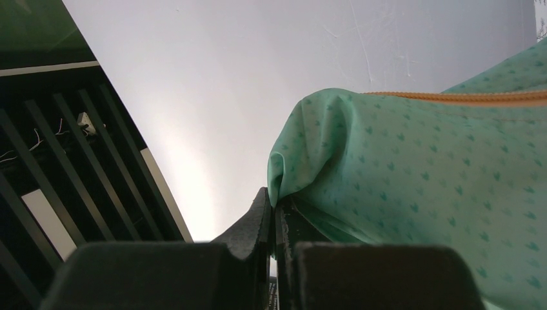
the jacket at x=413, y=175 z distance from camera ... 0.148 metres.
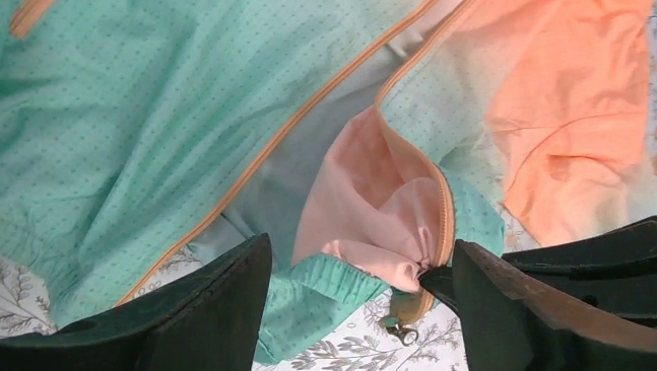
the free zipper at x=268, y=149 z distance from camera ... 0.324 metres.
